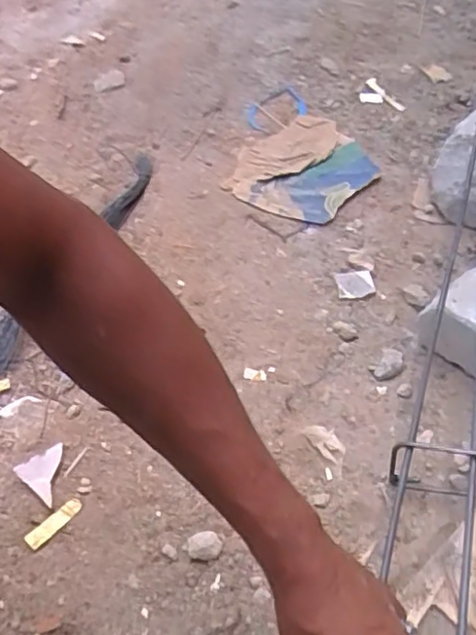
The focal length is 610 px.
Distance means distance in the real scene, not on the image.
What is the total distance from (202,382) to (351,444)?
299 millimetres

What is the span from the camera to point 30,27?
1.181m

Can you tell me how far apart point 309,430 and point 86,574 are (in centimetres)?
24.5

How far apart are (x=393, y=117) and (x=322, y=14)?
31.8 cm

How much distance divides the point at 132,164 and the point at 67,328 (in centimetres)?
60.4

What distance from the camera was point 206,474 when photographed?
1.209 feet

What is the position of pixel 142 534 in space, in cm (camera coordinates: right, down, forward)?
(-8.8, 20.0, 56.0)

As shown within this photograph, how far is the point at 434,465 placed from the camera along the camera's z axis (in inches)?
22.67

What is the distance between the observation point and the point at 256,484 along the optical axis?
364 millimetres

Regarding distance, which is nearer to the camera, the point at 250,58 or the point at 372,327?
the point at 372,327

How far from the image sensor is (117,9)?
1169 millimetres

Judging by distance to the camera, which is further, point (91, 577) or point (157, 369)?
point (91, 577)

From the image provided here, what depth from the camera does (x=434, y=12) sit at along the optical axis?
1009 millimetres

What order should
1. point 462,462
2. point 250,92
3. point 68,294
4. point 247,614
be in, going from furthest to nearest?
point 250,92, point 462,462, point 247,614, point 68,294

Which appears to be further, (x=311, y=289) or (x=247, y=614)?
(x=311, y=289)

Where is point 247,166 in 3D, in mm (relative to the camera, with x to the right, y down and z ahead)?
(14, -214, 872)

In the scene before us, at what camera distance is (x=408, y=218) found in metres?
0.784

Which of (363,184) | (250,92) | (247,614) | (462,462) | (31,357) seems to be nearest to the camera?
(247,614)

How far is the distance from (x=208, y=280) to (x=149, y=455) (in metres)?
0.245

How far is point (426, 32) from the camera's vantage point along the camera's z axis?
3.288 ft

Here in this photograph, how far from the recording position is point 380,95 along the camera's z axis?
0.935 m

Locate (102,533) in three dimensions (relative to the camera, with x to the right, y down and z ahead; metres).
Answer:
(-0.125, 0.200, 0.563)

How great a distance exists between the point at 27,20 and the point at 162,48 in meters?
0.347
